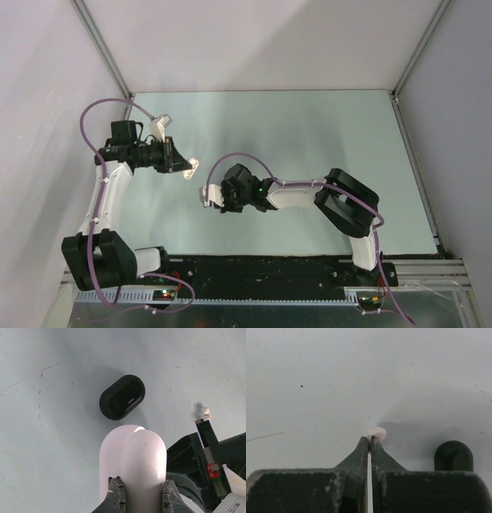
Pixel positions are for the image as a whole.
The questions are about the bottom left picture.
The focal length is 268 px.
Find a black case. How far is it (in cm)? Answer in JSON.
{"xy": [122, 397], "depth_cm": 32.3}
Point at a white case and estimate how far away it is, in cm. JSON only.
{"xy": [134, 452], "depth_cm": 13.2}
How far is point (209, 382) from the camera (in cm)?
43.2
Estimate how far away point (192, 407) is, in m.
0.414
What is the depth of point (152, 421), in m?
0.373
